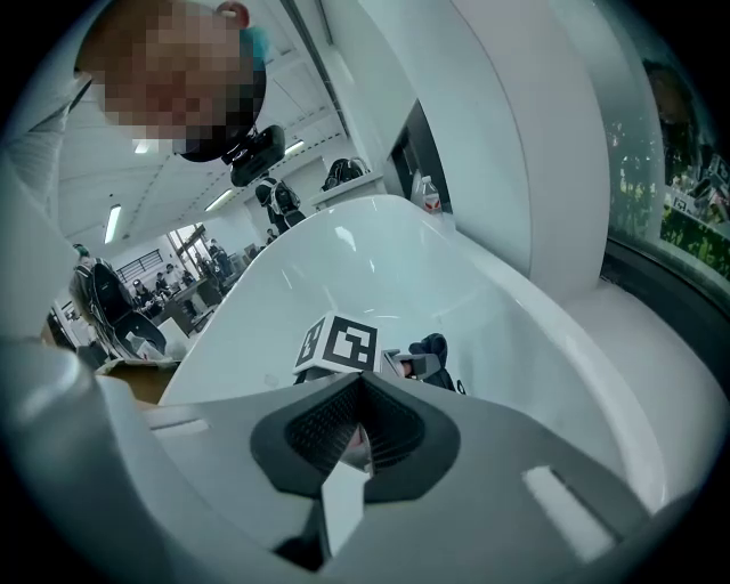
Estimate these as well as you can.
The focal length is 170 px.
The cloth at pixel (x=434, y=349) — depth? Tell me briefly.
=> Depth: 0.246 m.
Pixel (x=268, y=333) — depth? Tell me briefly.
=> Depth: 0.548 m.
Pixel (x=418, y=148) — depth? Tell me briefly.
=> Depth: 0.807 m.
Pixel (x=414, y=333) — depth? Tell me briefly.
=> Depth: 0.621 m.
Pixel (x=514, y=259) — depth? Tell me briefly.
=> Depth: 0.165 m.
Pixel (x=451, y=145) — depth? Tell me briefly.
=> Depth: 0.199 m.
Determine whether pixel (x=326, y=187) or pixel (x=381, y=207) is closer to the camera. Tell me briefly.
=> Pixel (x=381, y=207) is the nearer one.
